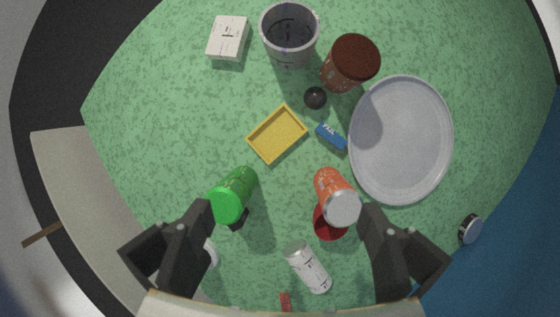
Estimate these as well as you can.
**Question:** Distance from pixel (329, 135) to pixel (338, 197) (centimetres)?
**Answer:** around 12.7 cm

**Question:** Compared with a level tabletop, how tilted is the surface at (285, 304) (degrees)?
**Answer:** around 1 degree

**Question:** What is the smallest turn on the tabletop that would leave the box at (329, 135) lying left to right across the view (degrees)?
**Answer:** around 35 degrees

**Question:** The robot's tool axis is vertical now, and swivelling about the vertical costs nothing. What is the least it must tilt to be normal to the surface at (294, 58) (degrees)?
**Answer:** around 90 degrees

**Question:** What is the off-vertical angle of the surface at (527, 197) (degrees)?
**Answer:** around 0 degrees

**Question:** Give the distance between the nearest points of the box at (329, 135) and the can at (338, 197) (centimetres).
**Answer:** around 3.4 cm

